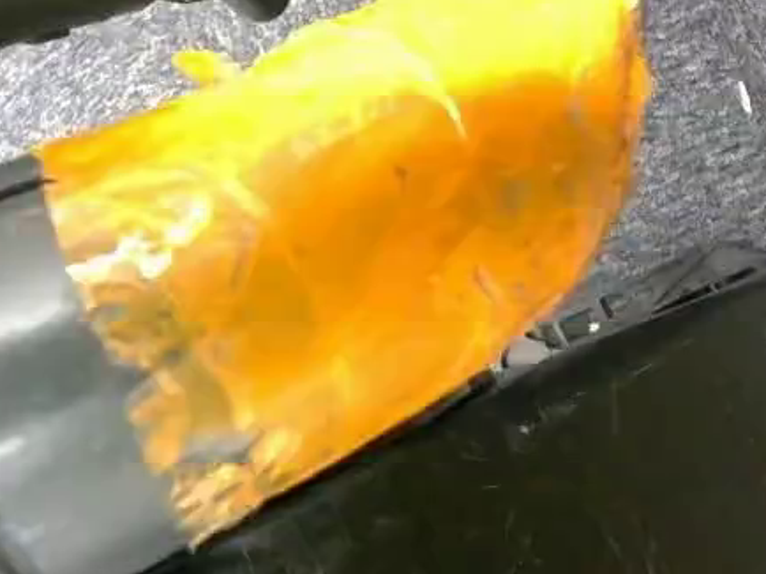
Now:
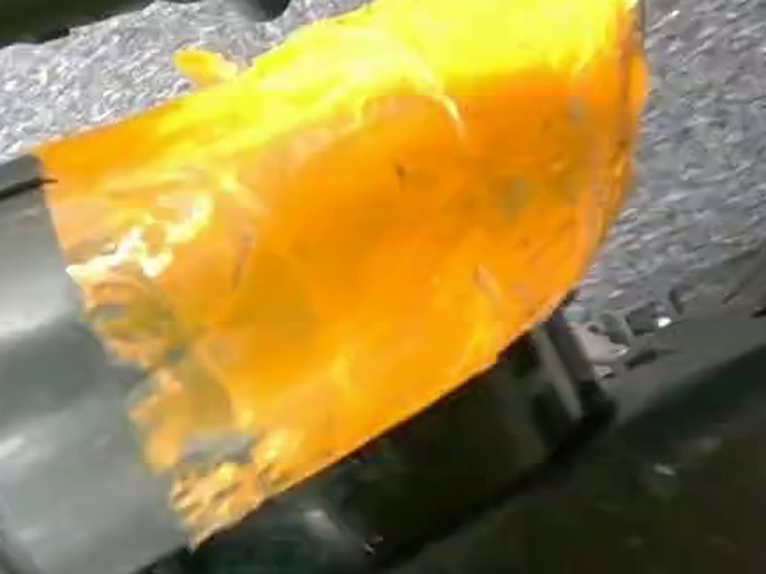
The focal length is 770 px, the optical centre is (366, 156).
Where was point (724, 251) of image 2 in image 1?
[653, 260]
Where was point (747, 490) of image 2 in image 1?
[599, 446]
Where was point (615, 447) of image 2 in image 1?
[483, 412]
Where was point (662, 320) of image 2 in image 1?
[593, 325]
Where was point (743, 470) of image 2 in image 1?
[597, 430]
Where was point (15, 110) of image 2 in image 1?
out of view
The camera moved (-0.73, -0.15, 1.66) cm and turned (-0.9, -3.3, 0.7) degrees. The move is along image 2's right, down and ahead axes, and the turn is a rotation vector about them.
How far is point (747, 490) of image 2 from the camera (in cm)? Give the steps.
Match in image 1: (599, 446)
Lens distortion: small
Corrected for the turn = (599, 446) rotated by (0.9, 3.3, -0.7) degrees = (650, 435)
Disparity in x = 650 - 747 = -97 px
Pixels from centre = 650 - 366 = 284 px
Depth = (focal length * move right - pixels from centre * move ahead) / disparity = (770 * (-0.73) - 284 * 1.66) / (-97) = (-562.1 - 471.44) / (-97) = -1033.54 / (-97) = 10.7 cm
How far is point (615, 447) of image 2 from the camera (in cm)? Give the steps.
Match in image 1: (483, 412)
Lens distortion: small
Corrected for the turn = (483, 412) rotated by (0.9, 3.3, -0.7) degrees = (531, 400)
Disparity in x = 531 - 615 = -84 px
Pixels from centre = 531 - 366 = 165 px
Depth = (focal length * move right - pixels from centre * move ahead) / disparity = (770 * (-0.73) - 165 * 1.66) / (-84) = (-562.1 - 273.9) / (-84) = -836 / (-84) = 10.0 cm
